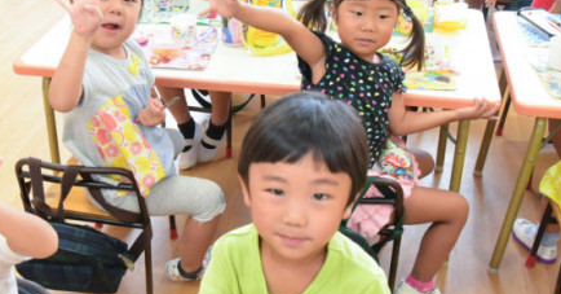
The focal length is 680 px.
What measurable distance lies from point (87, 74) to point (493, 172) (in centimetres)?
194

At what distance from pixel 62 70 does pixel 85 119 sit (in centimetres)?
23

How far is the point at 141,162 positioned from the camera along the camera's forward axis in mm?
2031

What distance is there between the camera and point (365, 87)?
209 centimetres

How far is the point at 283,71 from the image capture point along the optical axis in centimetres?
234

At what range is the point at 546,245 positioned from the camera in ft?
8.65

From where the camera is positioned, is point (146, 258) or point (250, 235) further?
point (146, 258)

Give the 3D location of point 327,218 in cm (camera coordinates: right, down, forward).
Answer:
(8, 12, 120)

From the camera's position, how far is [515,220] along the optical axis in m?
2.64

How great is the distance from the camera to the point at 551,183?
7.45 feet

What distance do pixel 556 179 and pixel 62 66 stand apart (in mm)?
1552

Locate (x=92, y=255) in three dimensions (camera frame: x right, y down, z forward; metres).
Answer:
(-0.54, 0.31, 1.90)

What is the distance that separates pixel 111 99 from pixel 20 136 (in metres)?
1.46

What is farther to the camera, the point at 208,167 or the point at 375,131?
the point at 208,167

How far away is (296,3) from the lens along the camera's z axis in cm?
283

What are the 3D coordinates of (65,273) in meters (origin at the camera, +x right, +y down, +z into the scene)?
(-0.64, 0.38, 1.95)

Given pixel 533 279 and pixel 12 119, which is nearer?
pixel 533 279

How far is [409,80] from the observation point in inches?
89.8

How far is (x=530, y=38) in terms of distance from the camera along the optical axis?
102 inches

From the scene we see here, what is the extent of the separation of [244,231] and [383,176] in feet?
2.32

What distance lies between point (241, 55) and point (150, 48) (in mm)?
324

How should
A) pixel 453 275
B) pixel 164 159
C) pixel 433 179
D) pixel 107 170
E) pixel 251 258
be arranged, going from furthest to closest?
pixel 433 179, pixel 453 275, pixel 164 159, pixel 107 170, pixel 251 258

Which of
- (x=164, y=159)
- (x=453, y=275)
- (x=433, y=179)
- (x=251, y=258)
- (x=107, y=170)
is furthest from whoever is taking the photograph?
(x=433, y=179)
